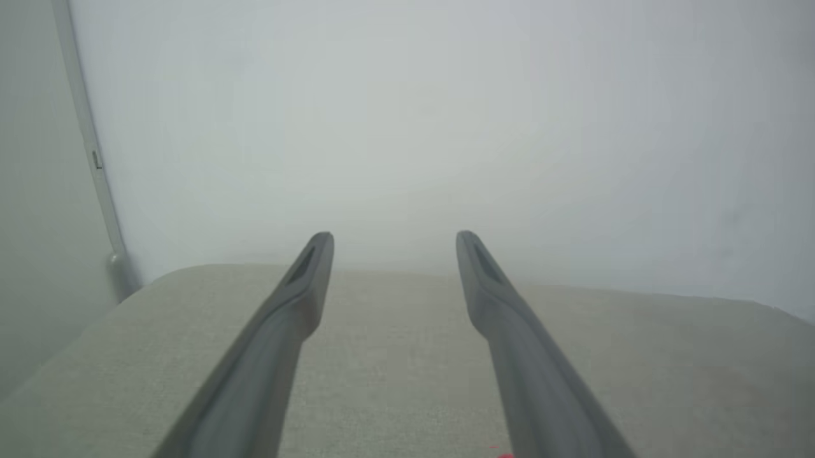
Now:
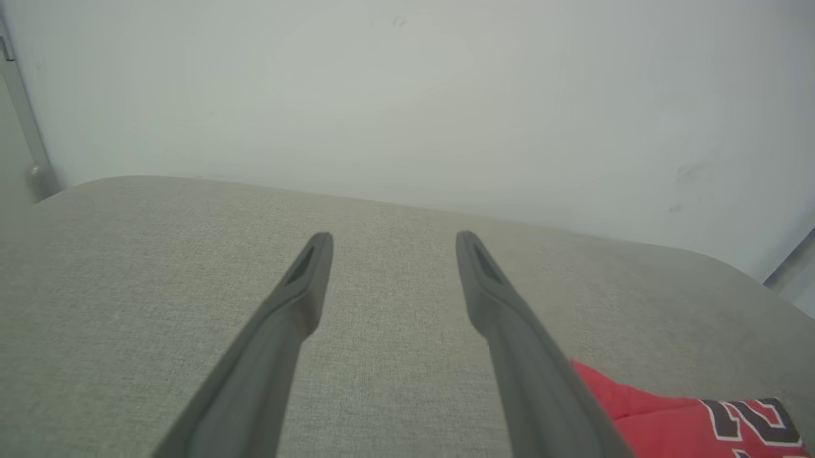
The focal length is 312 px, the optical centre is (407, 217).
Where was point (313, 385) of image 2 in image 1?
out of view
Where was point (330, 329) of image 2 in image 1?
[394, 422]
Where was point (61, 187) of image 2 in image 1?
[134, 270]
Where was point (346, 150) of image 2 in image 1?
[385, 224]
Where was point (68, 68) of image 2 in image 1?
[147, 171]
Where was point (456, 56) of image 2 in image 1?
[481, 135]
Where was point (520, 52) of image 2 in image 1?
[541, 125]
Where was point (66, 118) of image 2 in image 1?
[143, 212]
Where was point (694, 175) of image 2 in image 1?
[736, 219]
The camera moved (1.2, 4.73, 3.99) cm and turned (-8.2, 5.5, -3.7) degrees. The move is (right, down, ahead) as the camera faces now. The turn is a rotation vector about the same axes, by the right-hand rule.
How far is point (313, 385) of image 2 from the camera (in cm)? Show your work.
Match in image 1: out of view, so can't triangulate
Depth ≈ 20.2 cm
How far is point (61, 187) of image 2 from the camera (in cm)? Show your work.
Match in image 1: (134, 270)
Lens distortion: too large to triangulate
Depth ≈ 62.3 cm
